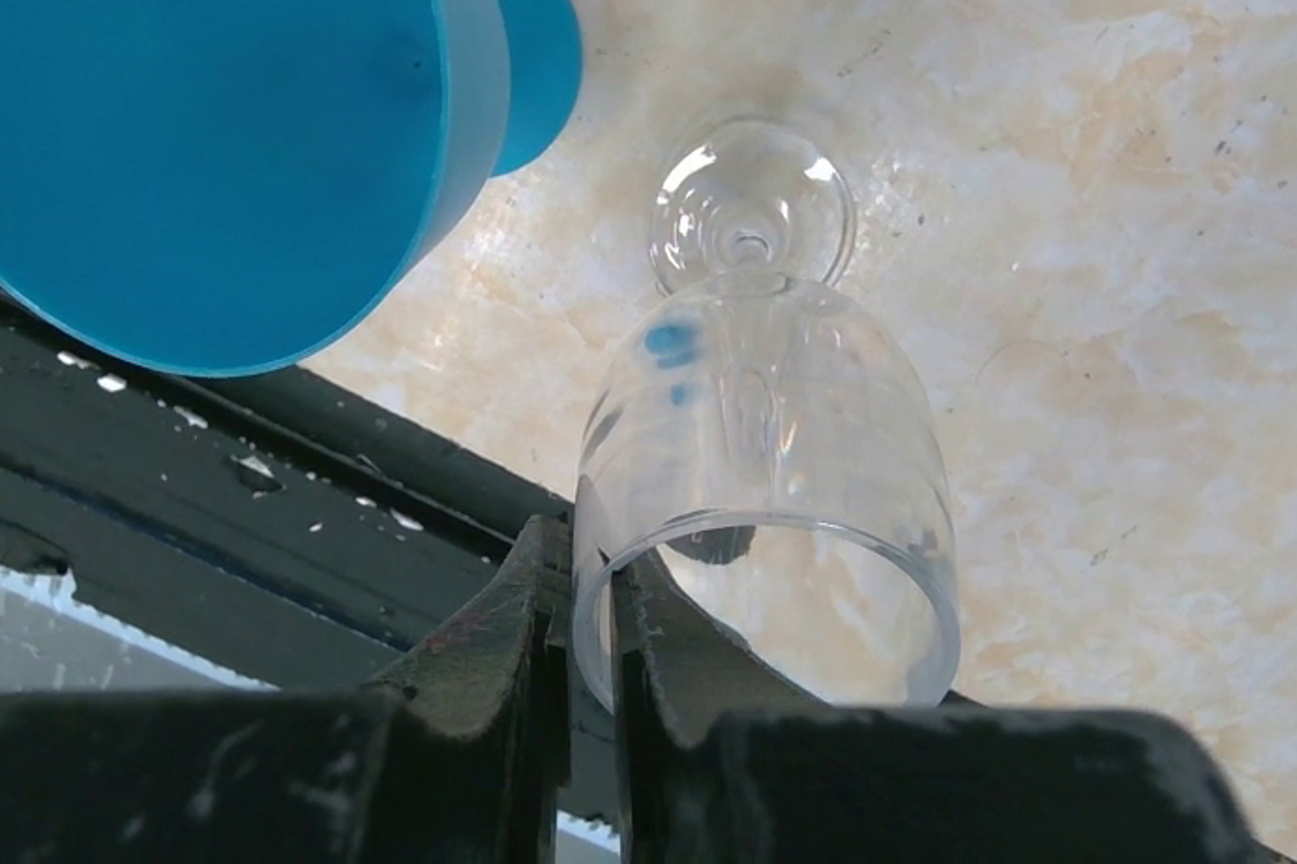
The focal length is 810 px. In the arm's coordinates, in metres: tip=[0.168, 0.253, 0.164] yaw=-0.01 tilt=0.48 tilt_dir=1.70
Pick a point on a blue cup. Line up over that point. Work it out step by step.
Blue cup: at (201, 137)
Spot straight below the gripper: (629, 314)
Gap right in the picture: about -0.071 m
Gap up in the picture: about 0.067 m
Picture right, in the arm's axes = (cos(yaw), sin(yaw)) = (cos(-0.01), sin(-0.01)) = (1.000, -0.010)
Picture up, in the arm's axes = (-sin(yaw), cos(yaw)) = (0.010, 1.000)
Move = gap right * picture right + gap up * picture up = -0.071 * (1.000, -0.010) + 0.067 * (0.010, 1.000) = (-0.070, 0.068) m
New position = tip + move = (0.168, 0.253) + (-0.070, 0.068) = (0.098, 0.321) m
Distance to move = sqrt((-0.070)^2 + 0.068^2) = 0.098 m
Lined up before moving (within 0.02 m)? 0.098 >= 0.02, so no
